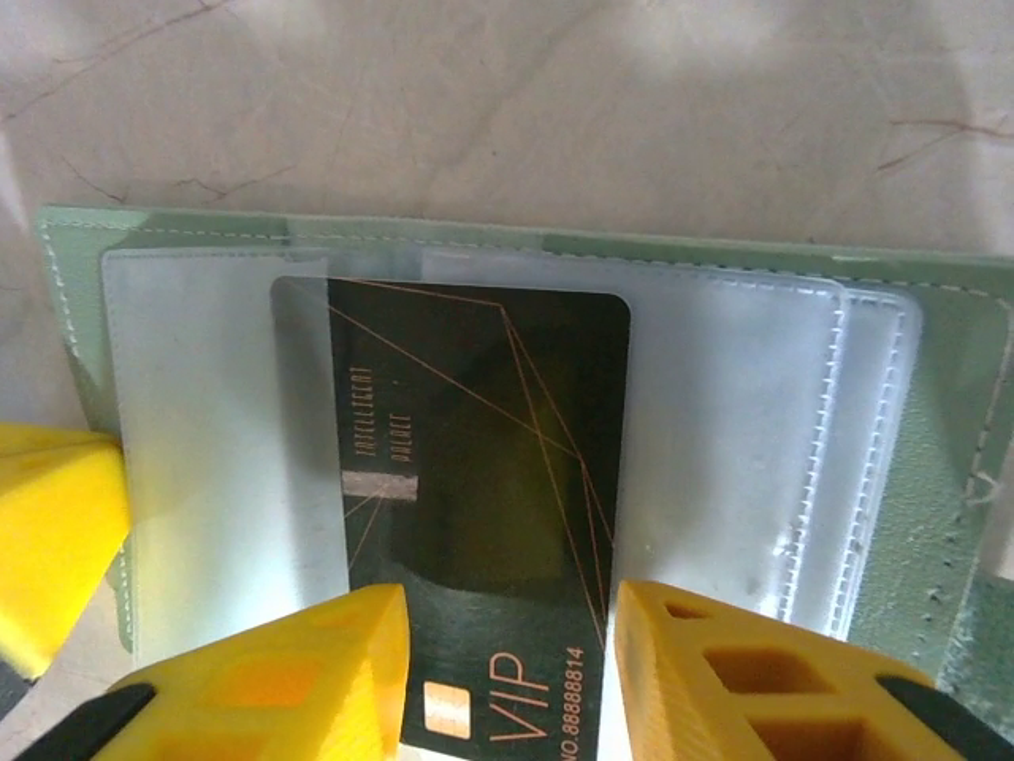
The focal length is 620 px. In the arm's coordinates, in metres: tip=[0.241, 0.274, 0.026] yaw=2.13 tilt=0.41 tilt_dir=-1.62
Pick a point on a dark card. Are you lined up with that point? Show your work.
Dark card: pixel (477, 460)
Spot straight below the gripper: (526, 589)
Offset right in the image ~ -0.008 m
Offset up in the image ~ 0.021 m
Image right, in the arm's axes = (cos(yaw), sin(yaw)) = (cos(2.13), sin(2.13)) = (-0.531, 0.848)
Image up, in the arm's axes = (-sin(yaw), cos(yaw)) = (-0.848, -0.531)
Move = offset right * image right + offset up * image up = -0.008 * (-0.531, 0.848) + 0.021 * (-0.848, -0.531) = (-0.014, -0.018) m
Goal = tip + move = (0.241, 0.274) + (-0.014, -0.018) = (0.227, 0.256) m
Length of the move = sqrt((-0.014)**2 + (-0.018)**2) = 0.023 m
Lined up (within 0.02 m)? 0.023 >= 0.02, so no
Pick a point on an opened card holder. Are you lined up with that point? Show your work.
Opened card holder: pixel (951, 478)
Spot straight below the gripper: (526, 589)
Offset right in the image ~ 0.056 m
Offset up in the image ~ 0.024 m
Image right, in the arm's axes = (cos(yaw), sin(yaw)) = (cos(2.13), sin(2.13)) = (-0.531, 0.848)
Image up, in the arm's axes = (-sin(yaw), cos(yaw)) = (-0.848, -0.531)
Move = offset right * image right + offset up * image up = 0.056 * (-0.531, 0.848) + 0.024 * (-0.848, -0.531) = (-0.050, 0.035) m
Goal = tip + move = (0.241, 0.274) + (-0.050, 0.035) = (0.191, 0.309) m
Length of the move = sqrt((-0.050)**2 + 0.035**2) = 0.061 m
Lined up (within 0.02 m)? 0.061 >= 0.02, so no
